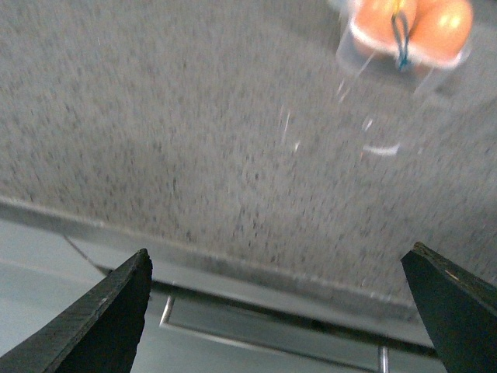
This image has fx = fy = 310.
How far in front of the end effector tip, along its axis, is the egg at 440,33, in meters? Roughly 0.181 m.
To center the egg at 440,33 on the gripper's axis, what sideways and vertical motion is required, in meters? Shift 0.136 m right and 0.057 m up.
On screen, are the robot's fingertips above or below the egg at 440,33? In the photo, the robot's fingertips are below the egg at 440,33.
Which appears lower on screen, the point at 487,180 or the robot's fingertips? In the picture, the robot's fingertips appear lower than the point at 487,180.
